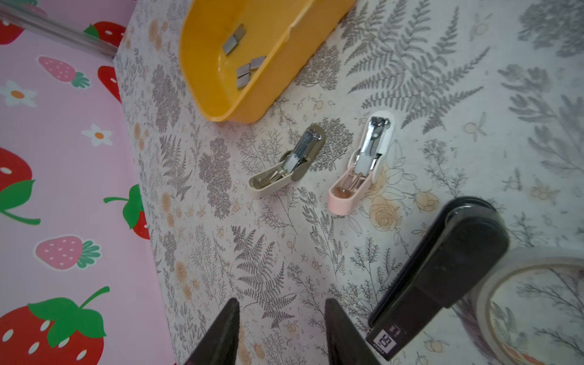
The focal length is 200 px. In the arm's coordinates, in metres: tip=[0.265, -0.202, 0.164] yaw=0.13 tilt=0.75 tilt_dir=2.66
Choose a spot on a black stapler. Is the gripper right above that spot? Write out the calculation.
Black stapler: at (443, 268)
Going straight down, the gripper lands at: (369, 233)
Gap right in the picture ≈ 0.061 m
Gap up in the picture ≈ -0.001 m
Picture right, in the arm's axes = (cos(yaw), sin(yaw)) = (cos(0.13), sin(0.13)) = (0.992, 0.130)
Picture up, in the arm's axes = (-sin(yaw), cos(yaw)) = (-0.130, 0.992)
Move = gap right · picture right + gap up · picture up = 0.061 · (0.992, 0.130) + (-0.001) · (-0.130, 0.992) = (0.061, 0.007) m
Goal = tip + move = (0.265, -0.202) + (0.061, 0.007) = (0.326, -0.195) m
Distance to move = √(0.061² + 0.007²) = 0.061 m
Lined up (within 0.02 m)? 0.061 ≥ 0.02, so no
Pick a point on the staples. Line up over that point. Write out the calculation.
Staples: at (243, 71)
Going straight down, the gripper lands at: (369, 233)
Gap right in the picture ≈ -0.175 m
Gap up in the picture ≈ 0.202 m
Picture right, in the arm's axes = (cos(yaw), sin(yaw)) = (cos(0.13), sin(0.13)) = (0.992, 0.130)
Picture up, in the arm's axes = (-sin(yaw), cos(yaw)) = (-0.130, 0.992)
Move = gap right · picture right + gap up · picture up = -0.175 · (0.992, 0.130) + 0.202 · (-0.130, 0.992) = (-0.200, 0.178) m
Goal = tip + move = (0.265, -0.202) + (-0.200, 0.178) = (0.065, -0.024) m
Distance to move = √((-0.200)² + 0.178²) = 0.268 m
Lined up to begin with (within 0.02 m)? 0.268 ≥ 0.02, so no
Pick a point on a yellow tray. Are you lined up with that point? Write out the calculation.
Yellow tray: at (268, 94)
Going straight down, the gripper lands at: (369, 233)
Gap right in the picture ≈ -0.114 m
Gap up in the picture ≈ 0.153 m
Picture right, in the arm's axes = (cos(yaw), sin(yaw)) = (cos(0.13), sin(0.13)) = (0.992, 0.130)
Picture up, in the arm's axes = (-sin(yaw), cos(yaw)) = (-0.130, 0.992)
Move = gap right · picture right + gap up · picture up = -0.114 · (0.992, 0.130) + 0.153 · (-0.130, 0.992) = (-0.133, 0.137) m
Goal = tip + move = (0.265, -0.202) + (-0.133, 0.137) = (0.132, -0.065) m
Distance to move = √((-0.133)² + 0.137²) = 0.191 m
Lined up (within 0.02 m)? 0.191 ≥ 0.02, so no
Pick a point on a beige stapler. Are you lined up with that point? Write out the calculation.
Beige stapler: at (290, 164)
Going straight down, the gripper lands at: (369, 233)
Gap right in the picture ≈ -0.085 m
Gap up in the picture ≈ 0.071 m
Picture right, in the arm's axes = (cos(yaw), sin(yaw)) = (cos(0.13), sin(0.13)) = (0.992, 0.130)
Picture up, in the arm's axes = (-sin(yaw), cos(yaw)) = (-0.130, 0.992)
Move = gap right · picture right + gap up · picture up = -0.085 · (0.992, 0.130) + 0.071 · (-0.130, 0.992) = (-0.094, 0.059) m
Goal = tip + move = (0.265, -0.202) + (-0.094, 0.059) = (0.171, -0.143) m
Distance to move = √((-0.094)² + 0.059²) = 0.111 m
Lined up (within 0.02 m)? 0.111 ≥ 0.02, so no
